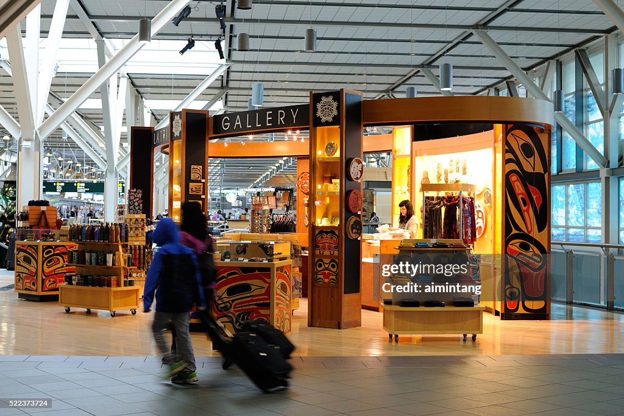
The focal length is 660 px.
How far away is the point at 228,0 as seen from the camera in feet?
42.3

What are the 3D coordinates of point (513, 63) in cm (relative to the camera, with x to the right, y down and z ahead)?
(457, -329, 1496)

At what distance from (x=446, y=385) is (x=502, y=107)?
173 inches

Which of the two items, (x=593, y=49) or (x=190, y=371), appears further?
(x=593, y=49)

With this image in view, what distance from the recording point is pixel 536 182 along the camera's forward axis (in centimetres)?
909

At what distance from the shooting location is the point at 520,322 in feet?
29.1

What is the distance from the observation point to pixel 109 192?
18.7 m

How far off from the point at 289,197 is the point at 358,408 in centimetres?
1419

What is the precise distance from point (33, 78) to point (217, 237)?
5.50m

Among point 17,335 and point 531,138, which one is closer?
point 17,335

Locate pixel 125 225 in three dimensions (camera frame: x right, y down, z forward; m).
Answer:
(-2.55, 0.24, 9.02)

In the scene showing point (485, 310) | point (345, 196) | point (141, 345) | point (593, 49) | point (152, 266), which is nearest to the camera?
point (152, 266)

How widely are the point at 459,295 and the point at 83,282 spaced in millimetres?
5146

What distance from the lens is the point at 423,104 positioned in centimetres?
830

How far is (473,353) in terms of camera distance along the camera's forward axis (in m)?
6.74

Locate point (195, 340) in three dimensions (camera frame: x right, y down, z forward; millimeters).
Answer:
(-1274, 1454, 7230)

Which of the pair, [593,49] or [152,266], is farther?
[593,49]

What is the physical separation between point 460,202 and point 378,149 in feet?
10.6

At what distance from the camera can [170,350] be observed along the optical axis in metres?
6.14

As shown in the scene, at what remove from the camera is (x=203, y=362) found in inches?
237

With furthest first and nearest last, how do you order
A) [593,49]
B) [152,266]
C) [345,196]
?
1. [593,49]
2. [345,196]
3. [152,266]

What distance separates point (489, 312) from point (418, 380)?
4732 mm

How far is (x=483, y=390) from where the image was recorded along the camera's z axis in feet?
16.8
